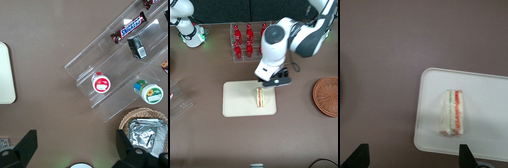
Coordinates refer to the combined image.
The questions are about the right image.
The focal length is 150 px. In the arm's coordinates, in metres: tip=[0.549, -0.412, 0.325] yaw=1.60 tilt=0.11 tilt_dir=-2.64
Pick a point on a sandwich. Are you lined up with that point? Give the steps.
Sandwich: pixel (452, 112)
Spot straight below the gripper: (427, 106)
Error right in the image ≈ 0.075 m
Error up in the image ≈ -0.014 m
Image right, in the arm's axes = (cos(yaw), sin(yaw)) = (cos(1.60), sin(1.60)) = (-0.029, 1.000)
Image up, in the arm's axes = (-sin(yaw), cos(yaw)) = (-1.000, -0.029)
Move = error right × image right + error up × image up = 0.075 × (-0.029, 1.000) + (-0.014) × (-1.000, -0.029) = (0.012, 0.075) m
Target = tip + move = (0.549, -0.412) + (0.012, 0.075) = (0.561, -0.337) m
Distance to move = √(0.012² + 0.075²) = 0.076 m
Lined up (within 0.02 m)? 0.076 ≥ 0.02, so no
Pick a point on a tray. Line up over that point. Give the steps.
Tray: pixel (505, 114)
Spot straight below the gripper: (427, 106)
Error right in the image ≈ 0.241 m
Error up in the image ≈ -0.029 m
Image right, in the arm's axes = (cos(yaw), sin(yaw)) = (cos(1.60), sin(1.60)) = (-0.029, 1.000)
Image up, in the arm's axes = (-sin(yaw), cos(yaw)) = (-1.000, -0.029)
Move = error right × image right + error up × image up = 0.241 × (-0.029, 1.000) + (-0.029) × (-1.000, -0.029) = (0.022, 0.242) m
Target = tip + move = (0.549, -0.412) + (0.022, 0.242) = (0.571, -0.170) m
Distance to move = √(0.022² + 0.242²) = 0.243 m
Lined up before the move (within 0.02 m)? 0.243 ≥ 0.02, so no
